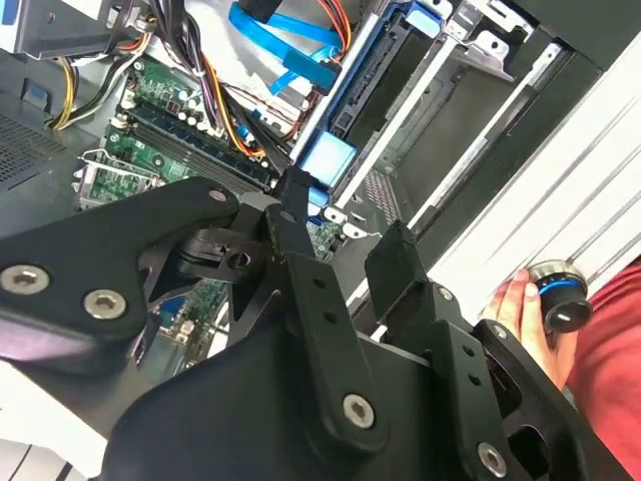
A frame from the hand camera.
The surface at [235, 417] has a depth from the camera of 0.060m.
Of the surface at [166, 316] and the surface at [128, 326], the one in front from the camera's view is the surface at [128, 326].
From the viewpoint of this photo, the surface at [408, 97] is 0.210m away.
